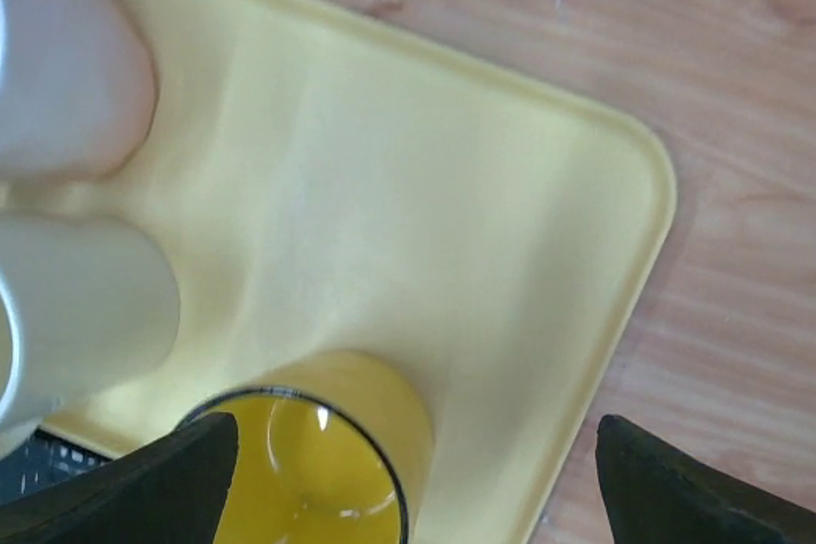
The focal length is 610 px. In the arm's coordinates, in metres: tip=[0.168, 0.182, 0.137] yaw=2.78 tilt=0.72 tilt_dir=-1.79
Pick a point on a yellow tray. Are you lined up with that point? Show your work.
Yellow tray: at (414, 184)
Where the gripper would land if it went straight down: (458, 352)
Error right in the picture ≈ -0.020 m
Error up in the picture ≈ 0.072 m
Picture right, in the arm's axes = (cos(yaw), sin(yaw)) = (cos(2.78), sin(2.78)) = (-0.935, 0.354)
Picture up, in the arm's axes = (-sin(yaw), cos(yaw)) = (-0.354, -0.935)
Move = error right × picture right + error up × picture up = -0.020 × (-0.935, 0.354) + 0.072 × (-0.354, -0.935) = (-0.007, -0.074) m
Target = tip + move = (0.168, 0.182) + (-0.007, -0.074) = (0.161, 0.108) m
Distance to move = √((-0.007)² + (-0.074)²) = 0.074 m
Lined up (within 0.02 m)? 0.074 ≥ 0.02, so no
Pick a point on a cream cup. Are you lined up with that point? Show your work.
Cream cup: at (54, 325)
Where the gripper would land if it went straight down: (458, 352)
Error right in the picture ≈ -0.131 m
Error up in the picture ≈ 0.019 m
Picture right, in the arm's axes = (cos(yaw), sin(yaw)) = (cos(2.78), sin(2.78)) = (-0.935, 0.354)
Picture up, in the arm's axes = (-sin(yaw), cos(yaw)) = (-0.354, -0.935)
Move = error right × picture right + error up × picture up = -0.131 × (-0.935, 0.354) + 0.019 × (-0.354, -0.935) = (0.116, -0.064) m
Target = tip + move = (0.168, 0.182) + (0.116, -0.064) = (0.284, 0.118) m
Distance to move = √(0.116² + (-0.064)²) = 0.132 m
Lined up (within 0.02 m)? 0.132 ≥ 0.02, so no
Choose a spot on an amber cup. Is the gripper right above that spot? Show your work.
Amber cup: at (304, 505)
Where the gripper would land if it went straight down: (458, 352)
Error right in the picture ≈ -0.069 m
Error up in the picture ≈ -0.070 m
Picture right, in the arm's axes = (cos(yaw), sin(yaw)) = (cos(2.78), sin(2.78)) = (-0.935, 0.354)
Picture up, in the arm's axes = (-sin(yaw), cos(yaw)) = (-0.354, -0.935)
Move = error right × picture right + error up × picture up = -0.069 × (-0.935, 0.354) + (-0.070) × (-0.354, -0.935) = (0.089, 0.041) m
Target = tip + move = (0.168, 0.182) + (0.089, 0.041) = (0.257, 0.223) m
Distance to move = √(0.089² + 0.041²) = 0.098 m
Lined up (within 0.02 m)? 0.098 ≥ 0.02, so no
